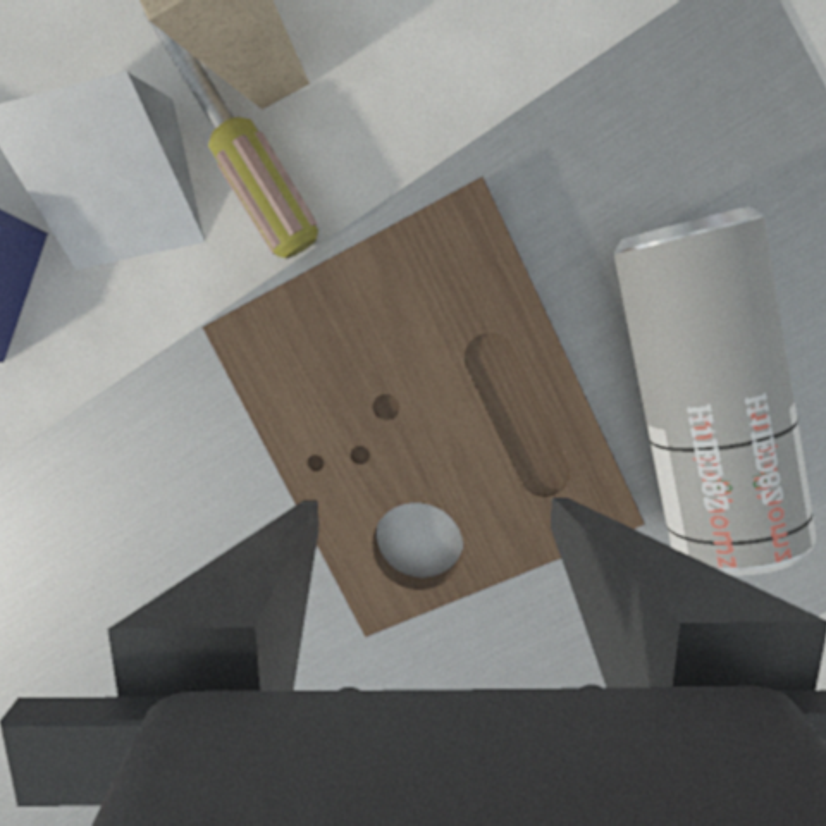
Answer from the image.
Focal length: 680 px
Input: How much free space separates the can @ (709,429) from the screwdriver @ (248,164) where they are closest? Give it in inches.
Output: approximately 4.9 inches
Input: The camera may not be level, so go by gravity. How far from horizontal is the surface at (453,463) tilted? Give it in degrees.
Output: approximately 0°
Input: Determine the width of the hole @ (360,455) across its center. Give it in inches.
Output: approximately 0.4 inches
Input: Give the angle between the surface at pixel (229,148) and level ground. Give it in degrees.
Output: approximately 8°
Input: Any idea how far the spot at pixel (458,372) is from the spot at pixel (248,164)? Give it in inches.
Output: approximately 4.9 inches
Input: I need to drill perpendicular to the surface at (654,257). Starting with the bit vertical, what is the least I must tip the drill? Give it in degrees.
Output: approximately 41°
